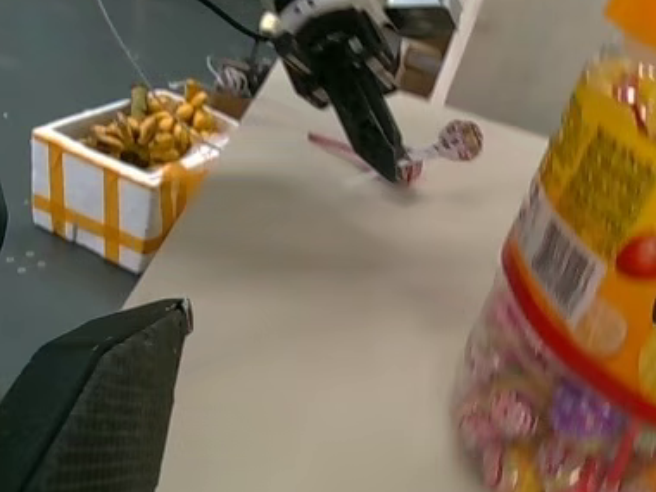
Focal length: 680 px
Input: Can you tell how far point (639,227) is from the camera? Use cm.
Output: Estimated at 18.9cm.
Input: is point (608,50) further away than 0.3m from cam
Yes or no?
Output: no
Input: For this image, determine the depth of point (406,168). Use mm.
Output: The camera is 458mm from point (406,168).
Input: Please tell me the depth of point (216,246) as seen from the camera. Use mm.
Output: 373mm.
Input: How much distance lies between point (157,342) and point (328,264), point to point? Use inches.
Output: About 11.4in apart.
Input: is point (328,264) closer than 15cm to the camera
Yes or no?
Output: no
